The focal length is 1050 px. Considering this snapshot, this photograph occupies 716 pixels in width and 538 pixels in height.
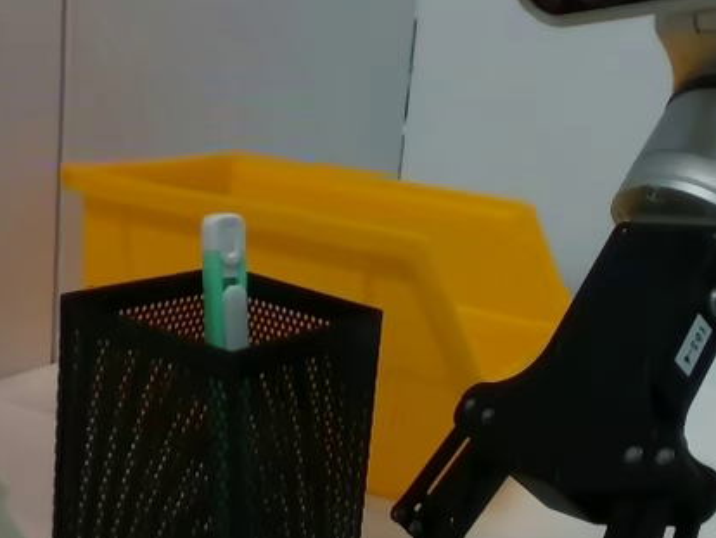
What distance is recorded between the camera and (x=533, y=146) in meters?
0.902

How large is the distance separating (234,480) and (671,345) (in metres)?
0.129

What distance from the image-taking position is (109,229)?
488 mm

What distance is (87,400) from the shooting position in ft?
1.061

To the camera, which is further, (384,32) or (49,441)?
(384,32)

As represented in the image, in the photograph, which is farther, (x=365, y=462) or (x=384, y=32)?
(x=384, y=32)

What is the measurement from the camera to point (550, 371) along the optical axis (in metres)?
0.301

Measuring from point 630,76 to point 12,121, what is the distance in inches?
20.59

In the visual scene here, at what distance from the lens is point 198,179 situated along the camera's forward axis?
0.572 m

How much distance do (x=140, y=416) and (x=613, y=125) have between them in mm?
653

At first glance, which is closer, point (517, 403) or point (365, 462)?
point (517, 403)

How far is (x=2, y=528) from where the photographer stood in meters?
0.309

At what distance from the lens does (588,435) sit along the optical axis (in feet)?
0.937

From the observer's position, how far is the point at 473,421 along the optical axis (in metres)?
0.306

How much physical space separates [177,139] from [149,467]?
1.214ft

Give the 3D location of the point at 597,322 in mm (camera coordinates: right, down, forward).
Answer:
(69, 16, 301)

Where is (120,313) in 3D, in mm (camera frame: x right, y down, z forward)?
(-76, 14, 344)

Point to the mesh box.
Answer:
(203, 486)
